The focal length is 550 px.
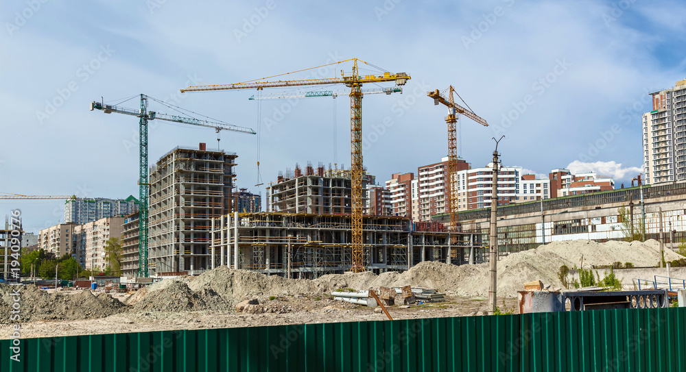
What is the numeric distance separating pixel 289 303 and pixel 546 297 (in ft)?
96.8

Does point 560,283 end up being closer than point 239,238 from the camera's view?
Yes

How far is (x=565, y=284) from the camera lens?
40438 mm

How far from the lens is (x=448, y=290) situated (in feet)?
170

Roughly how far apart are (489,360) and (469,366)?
39 cm

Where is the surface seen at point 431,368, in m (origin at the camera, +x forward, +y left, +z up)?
(8.57, -1.36, -2.83)

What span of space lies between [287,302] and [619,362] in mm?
32811

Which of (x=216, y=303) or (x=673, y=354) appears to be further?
(x=216, y=303)

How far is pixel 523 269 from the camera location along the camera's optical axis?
148 ft

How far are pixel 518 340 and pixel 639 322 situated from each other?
8.83ft

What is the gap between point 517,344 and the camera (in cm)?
922

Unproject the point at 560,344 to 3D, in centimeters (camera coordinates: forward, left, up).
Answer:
(960, -377, -274)

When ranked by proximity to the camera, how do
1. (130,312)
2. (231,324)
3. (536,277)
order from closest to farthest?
(231,324) → (130,312) → (536,277)

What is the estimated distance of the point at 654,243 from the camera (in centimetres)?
6212

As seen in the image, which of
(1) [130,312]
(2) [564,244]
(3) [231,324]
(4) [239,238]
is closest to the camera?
(3) [231,324]

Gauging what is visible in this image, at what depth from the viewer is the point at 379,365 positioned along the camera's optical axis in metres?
8.16

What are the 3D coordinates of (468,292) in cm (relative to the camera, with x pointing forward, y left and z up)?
(4716, -1065, -910)

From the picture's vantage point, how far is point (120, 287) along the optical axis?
70562 mm

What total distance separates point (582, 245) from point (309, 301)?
1261 inches

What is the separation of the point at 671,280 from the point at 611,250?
1943cm

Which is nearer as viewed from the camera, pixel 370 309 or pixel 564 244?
pixel 370 309

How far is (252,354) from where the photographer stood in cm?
737

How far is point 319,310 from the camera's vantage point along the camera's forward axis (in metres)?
35.0
